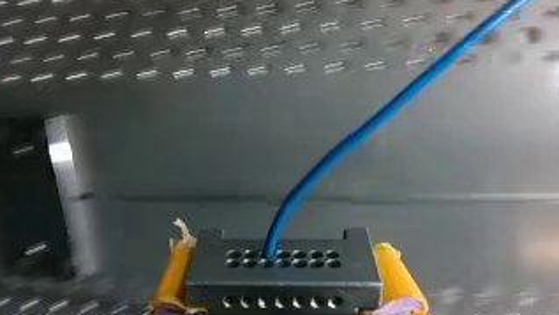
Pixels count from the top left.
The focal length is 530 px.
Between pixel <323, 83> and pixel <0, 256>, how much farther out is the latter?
4.7 centimetres
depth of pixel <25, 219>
31.0 centimetres
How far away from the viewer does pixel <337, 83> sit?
27.1 centimetres
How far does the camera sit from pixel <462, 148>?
26.8 centimetres
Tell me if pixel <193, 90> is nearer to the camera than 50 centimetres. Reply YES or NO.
YES
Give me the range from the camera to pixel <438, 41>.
26.0 centimetres
